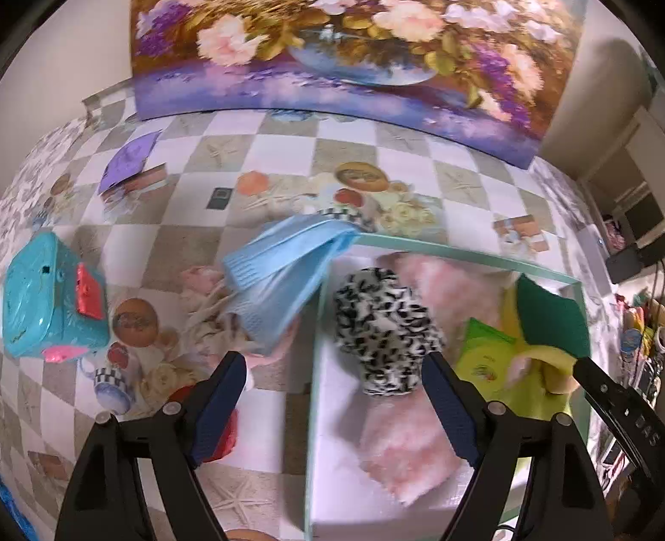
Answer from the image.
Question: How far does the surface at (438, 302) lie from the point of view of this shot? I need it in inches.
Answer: It's about 6.8 in away.

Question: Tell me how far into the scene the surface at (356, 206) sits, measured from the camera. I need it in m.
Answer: 0.227 m.

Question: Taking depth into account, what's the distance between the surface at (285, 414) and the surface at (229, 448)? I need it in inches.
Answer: It's about 1.9 in.

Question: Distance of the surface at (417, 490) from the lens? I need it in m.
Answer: Approximately 0.104 m.

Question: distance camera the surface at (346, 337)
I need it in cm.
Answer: Looks like 14.4 cm.

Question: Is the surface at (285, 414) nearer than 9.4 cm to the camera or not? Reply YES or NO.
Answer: NO

